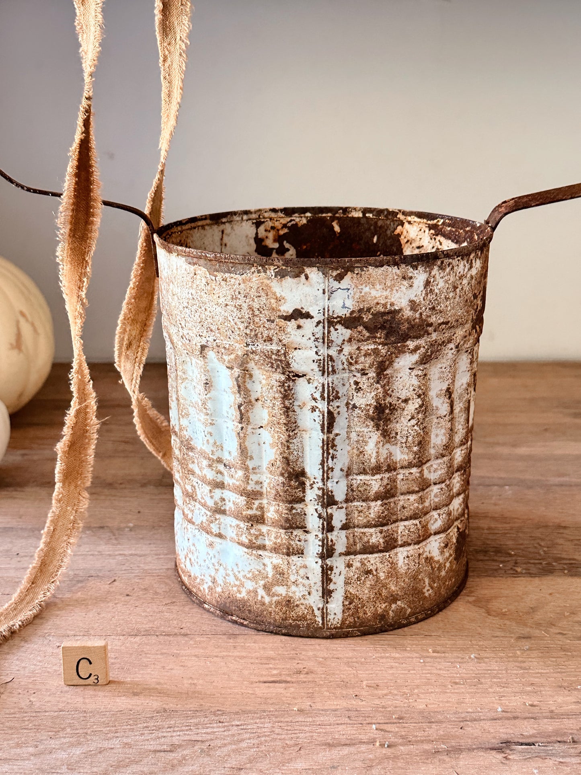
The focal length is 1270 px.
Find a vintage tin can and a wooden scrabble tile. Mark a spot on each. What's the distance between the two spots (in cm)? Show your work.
Vintage tin can: at (323, 412), depth ~ 56.2 cm
Wooden scrabble tile: at (85, 662), depth ~ 55.3 cm
Offset across the image ~ 15.1 cm
Depth offset = 56.2 - 55.3 = 0.9 cm
Straight-line distance = sqrt(offset across the image**2 + depth offset**2) = sqrt(15.1**2 + 0.9**2) = 15.1 cm
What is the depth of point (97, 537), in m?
0.679
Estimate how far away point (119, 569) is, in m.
0.646
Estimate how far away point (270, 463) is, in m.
0.576
